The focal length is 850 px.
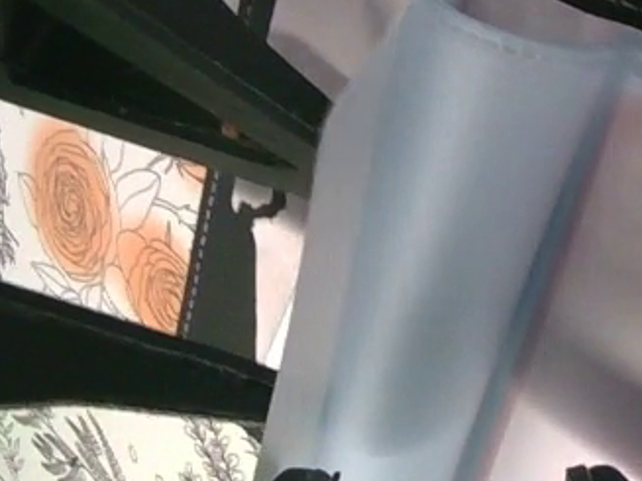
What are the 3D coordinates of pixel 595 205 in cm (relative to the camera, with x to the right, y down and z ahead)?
(3.3, -0.4, 9.8)

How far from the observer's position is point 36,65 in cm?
14.1

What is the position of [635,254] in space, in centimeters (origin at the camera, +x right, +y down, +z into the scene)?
(3.7, 0.2, 9.6)

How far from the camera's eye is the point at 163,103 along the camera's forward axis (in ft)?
0.450

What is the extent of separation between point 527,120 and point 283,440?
54mm

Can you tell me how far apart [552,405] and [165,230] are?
0.360 ft

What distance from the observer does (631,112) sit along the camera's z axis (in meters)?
0.093

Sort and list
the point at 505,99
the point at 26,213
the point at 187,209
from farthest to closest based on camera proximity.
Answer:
the point at 26,213
the point at 187,209
the point at 505,99

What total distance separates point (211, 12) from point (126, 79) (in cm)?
3.4

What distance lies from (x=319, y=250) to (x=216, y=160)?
42mm

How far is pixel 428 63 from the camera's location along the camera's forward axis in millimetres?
85

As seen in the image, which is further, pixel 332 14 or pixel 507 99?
pixel 332 14

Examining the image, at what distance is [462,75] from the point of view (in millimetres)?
84

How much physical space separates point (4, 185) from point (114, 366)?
16.3cm

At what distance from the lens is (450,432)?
4.29 inches

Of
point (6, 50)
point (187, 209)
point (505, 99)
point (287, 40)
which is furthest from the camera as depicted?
point (187, 209)

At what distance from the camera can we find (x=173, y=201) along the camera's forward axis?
7.43 inches

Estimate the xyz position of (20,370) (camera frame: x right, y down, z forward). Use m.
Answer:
(-0.031, 0.013, 0.094)

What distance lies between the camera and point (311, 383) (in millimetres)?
107

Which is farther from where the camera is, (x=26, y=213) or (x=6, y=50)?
(x=26, y=213)

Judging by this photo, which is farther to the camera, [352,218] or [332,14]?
[332,14]

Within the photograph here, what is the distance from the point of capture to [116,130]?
14.2 cm
